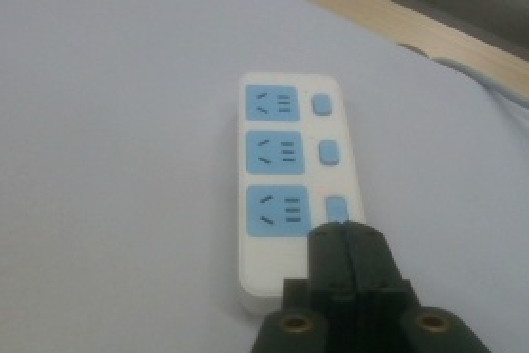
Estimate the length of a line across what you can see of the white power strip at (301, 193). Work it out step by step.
Physical size ≈ 6.9 cm
Edge pixels: (239, 193), (359, 193)
Size in pixels = 359 - 239 = 120 px
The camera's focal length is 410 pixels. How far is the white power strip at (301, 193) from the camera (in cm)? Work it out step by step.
Depth = focal length × physical size / size in pixels = 410 × 6.9 / 120 = 23.6 cm
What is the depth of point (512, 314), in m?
0.245
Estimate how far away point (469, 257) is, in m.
0.262
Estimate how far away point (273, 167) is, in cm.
24.1
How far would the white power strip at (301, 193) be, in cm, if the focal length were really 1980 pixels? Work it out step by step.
Depth = focal length × physical size / size in pixels = 1980 × 6.9 / 120 = 113.8 cm
